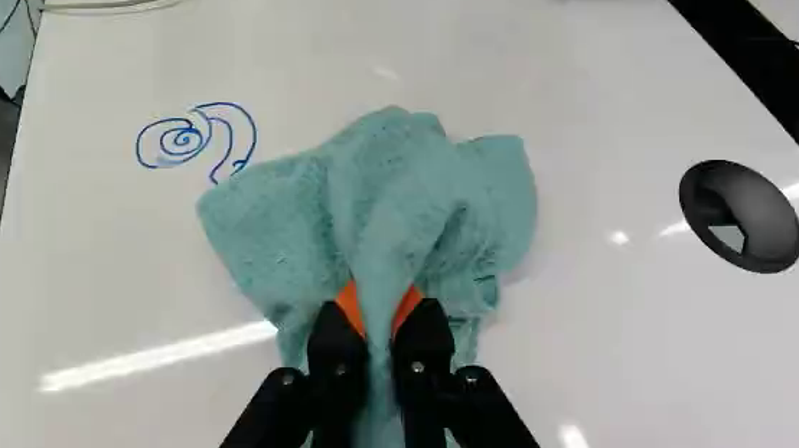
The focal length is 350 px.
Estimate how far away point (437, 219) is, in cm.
17.3
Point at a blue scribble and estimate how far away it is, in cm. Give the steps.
Position in the image: (170, 141)
Edges: (147, 125), (252, 150)
Span in pixels = √((252 - 147)² + (150 - 125)²) = 108 px
Actual span ≈ 8.4 cm
Depth = focal length · actual span / span in pixels = 350 · 8.4 / 108 = 27.2 cm
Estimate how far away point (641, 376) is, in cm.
19.6
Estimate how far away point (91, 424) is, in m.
0.176
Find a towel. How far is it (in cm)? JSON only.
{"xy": [391, 206], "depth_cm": 16.9}
